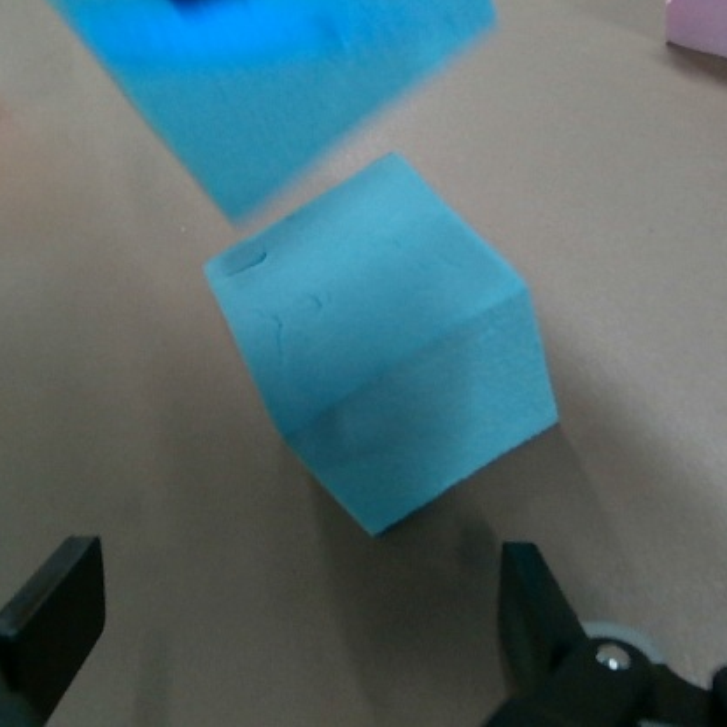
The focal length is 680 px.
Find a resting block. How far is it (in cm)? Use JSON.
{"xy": [386, 342], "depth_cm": 14.0}
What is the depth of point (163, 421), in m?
0.230
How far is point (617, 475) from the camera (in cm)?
17.0
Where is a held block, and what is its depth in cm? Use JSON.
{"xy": [228, 46], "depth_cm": 11.4}
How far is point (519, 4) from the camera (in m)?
0.309
